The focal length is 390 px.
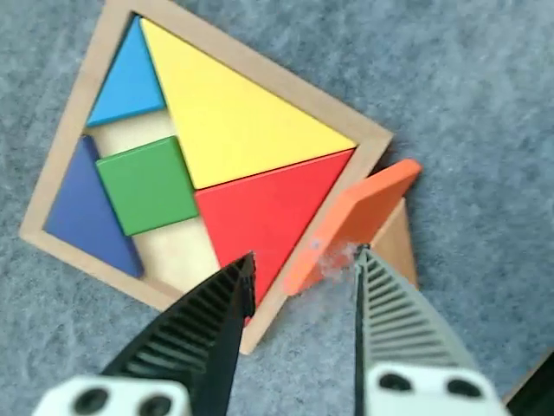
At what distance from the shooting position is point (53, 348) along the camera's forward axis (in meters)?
0.204

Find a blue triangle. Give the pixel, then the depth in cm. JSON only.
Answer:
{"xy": [131, 82], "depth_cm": 15.4}

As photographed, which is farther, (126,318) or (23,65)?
(126,318)

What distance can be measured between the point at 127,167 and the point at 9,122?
5.8cm

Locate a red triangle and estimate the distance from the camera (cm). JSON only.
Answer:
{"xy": [269, 209], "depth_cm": 16.5}

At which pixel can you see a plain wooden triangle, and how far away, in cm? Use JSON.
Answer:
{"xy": [398, 247], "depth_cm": 16.6}

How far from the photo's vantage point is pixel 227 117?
15.5 centimetres

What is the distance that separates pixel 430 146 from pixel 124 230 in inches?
5.34

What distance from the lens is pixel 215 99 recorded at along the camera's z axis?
15.3 cm

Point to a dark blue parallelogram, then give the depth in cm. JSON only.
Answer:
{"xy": [87, 212], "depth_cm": 17.1}

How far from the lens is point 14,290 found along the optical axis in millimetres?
195

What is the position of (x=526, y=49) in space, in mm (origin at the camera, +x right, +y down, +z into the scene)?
(95, -60, 148)

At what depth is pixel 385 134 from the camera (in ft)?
0.506

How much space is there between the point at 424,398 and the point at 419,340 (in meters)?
0.018

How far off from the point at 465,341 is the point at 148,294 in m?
0.151

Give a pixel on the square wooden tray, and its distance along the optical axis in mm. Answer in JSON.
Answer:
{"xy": [260, 80], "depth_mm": 150}

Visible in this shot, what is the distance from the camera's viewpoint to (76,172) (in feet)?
0.547

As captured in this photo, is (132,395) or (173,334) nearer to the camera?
(132,395)

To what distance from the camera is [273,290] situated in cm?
17.6

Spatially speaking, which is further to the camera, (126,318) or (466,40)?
(126,318)

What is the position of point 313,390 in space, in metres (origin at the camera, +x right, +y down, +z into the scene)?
(0.019, 0.093, 0.201)

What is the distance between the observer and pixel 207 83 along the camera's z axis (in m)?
0.151

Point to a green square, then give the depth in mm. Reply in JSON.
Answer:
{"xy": [148, 184], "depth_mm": 164}
